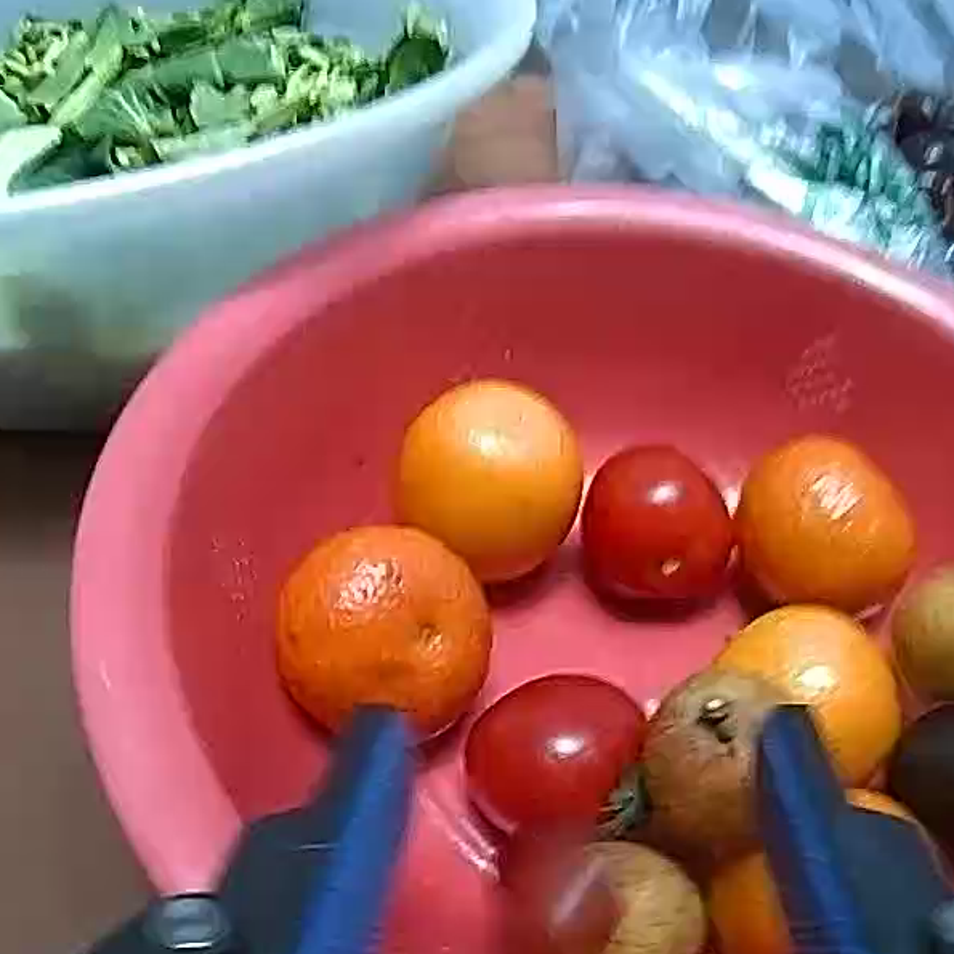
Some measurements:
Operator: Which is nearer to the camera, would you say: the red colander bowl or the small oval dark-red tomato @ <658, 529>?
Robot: The small oval dark-red tomato
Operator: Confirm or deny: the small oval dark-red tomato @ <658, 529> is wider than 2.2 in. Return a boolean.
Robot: False
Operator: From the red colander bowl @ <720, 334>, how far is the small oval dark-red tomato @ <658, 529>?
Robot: Around 2.2 in
